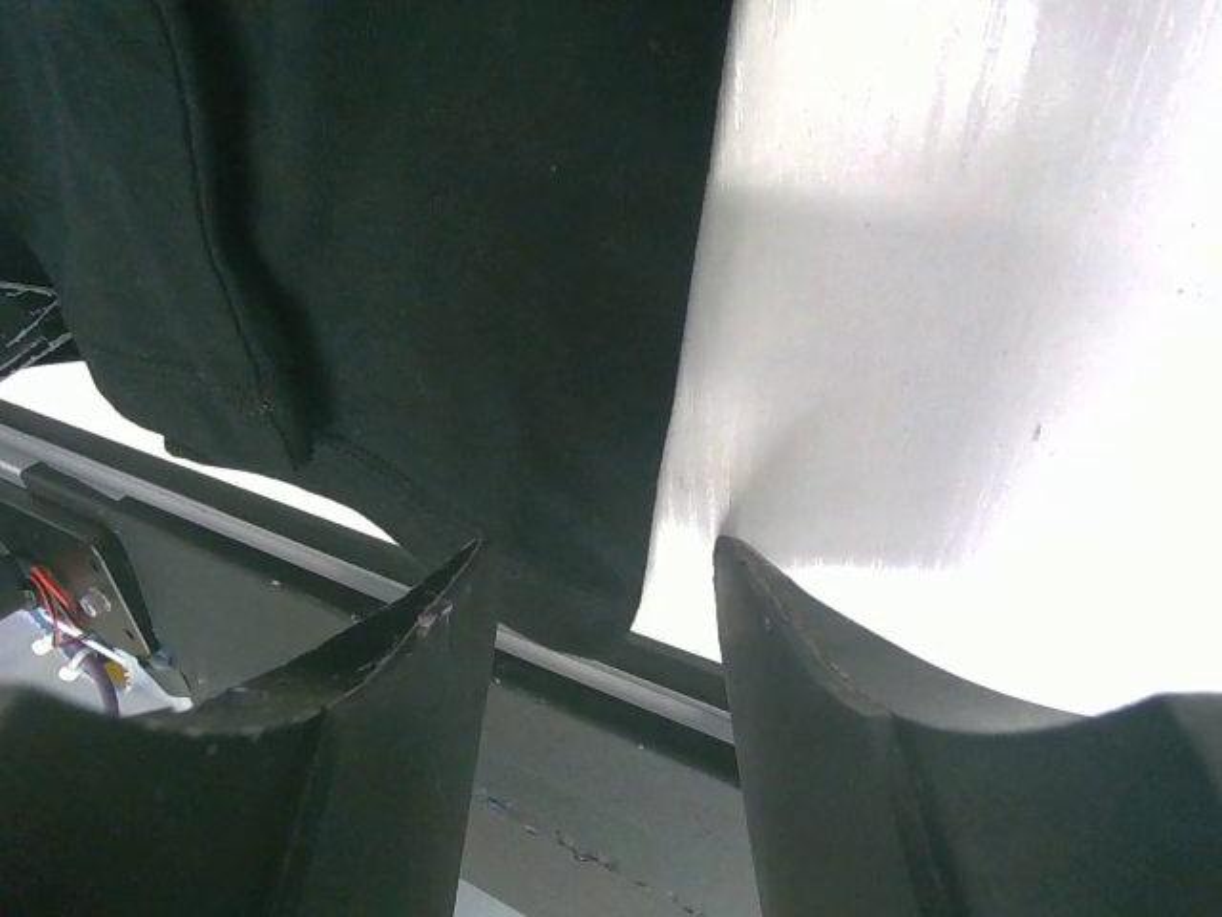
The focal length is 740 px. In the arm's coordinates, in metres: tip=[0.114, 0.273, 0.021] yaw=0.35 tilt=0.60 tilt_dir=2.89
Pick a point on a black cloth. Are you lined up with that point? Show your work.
Black cloth: at (363, 247)
Going straight down, the gripper lands at: (620, 531)
Offset right in the image ~ -0.060 m
Offset up in the image ~ 0.053 m
Image right, in the arm's axes = (cos(yaw), sin(yaw)) = (cos(0.35), sin(0.35)) = (0.939, 0.343)
Image up, in the arm's axes = (-sin(yaw), cos(yaw)) = (-0.343, 0.939)
Move = offset right * image right + offset up * image up = -0.060 * (0.939, 0.343) + 0.053 * (-0.343, 0.939) = (-0.075, 0.029) m
Target = tip + move = (0.114, 0.273) + (-0.075, 0.029) = (0.039, 0.302) m
Distance to move = sqrt((-0.075)**2 + 0.029**2) = 0.080 m
Lined up (within 0.02 m)? 0.080 >= 0.02, so no
